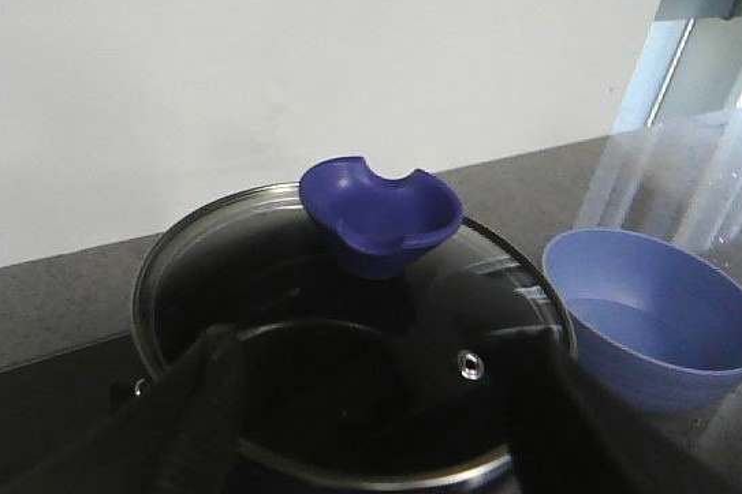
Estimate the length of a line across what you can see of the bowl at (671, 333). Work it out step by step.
Actual size ≈ 14.4 cm
Edges: (554, 240), (736, 385)
Size in the image = √((736 - 554)² + (385 - 240)²) = 233 px
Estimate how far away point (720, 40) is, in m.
1.63
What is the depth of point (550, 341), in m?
0.10
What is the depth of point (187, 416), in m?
0.08
